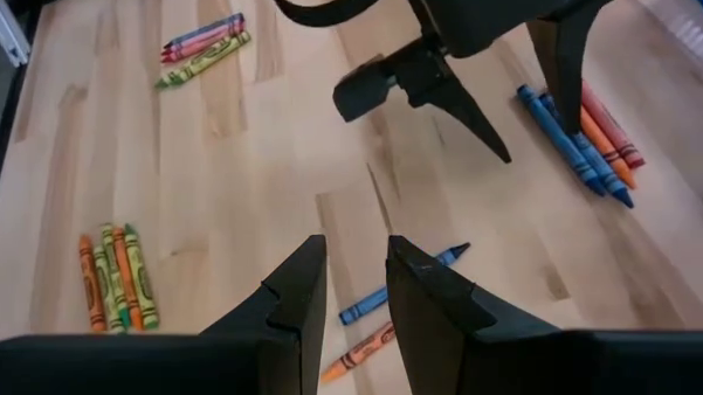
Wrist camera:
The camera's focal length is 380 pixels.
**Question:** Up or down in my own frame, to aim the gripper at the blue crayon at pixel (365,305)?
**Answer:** down

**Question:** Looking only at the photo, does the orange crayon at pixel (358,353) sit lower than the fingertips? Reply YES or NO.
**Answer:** YES

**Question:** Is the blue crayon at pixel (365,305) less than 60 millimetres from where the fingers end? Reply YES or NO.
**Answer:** NO

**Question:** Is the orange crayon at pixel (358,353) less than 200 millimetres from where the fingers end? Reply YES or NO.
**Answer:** YES

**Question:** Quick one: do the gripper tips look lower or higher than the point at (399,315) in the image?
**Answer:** higher

